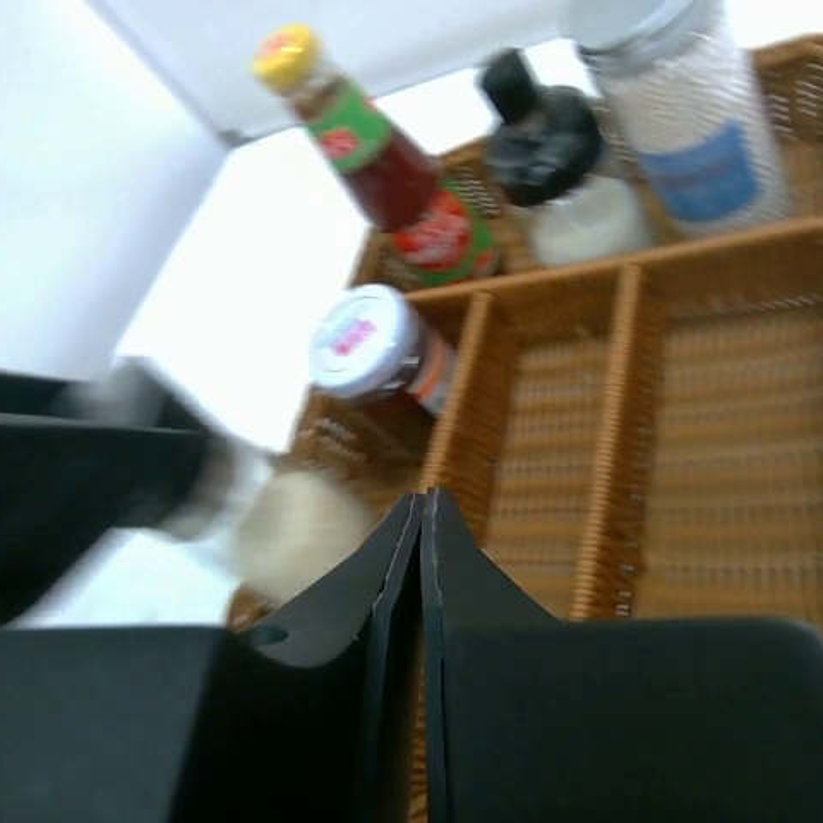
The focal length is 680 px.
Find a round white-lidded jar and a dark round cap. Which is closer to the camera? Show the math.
Round white-lidded jar: pixel (676, 78), depth ≈ 25.9 cm
Dark round cap: pixel (508, 84), depth ≈ 28.9 cm
Compare the depths: 25.9 < 28.9
Answer: round white-lidded jar
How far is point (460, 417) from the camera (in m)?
0.338
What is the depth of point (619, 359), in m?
0.298
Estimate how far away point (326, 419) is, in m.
0.394
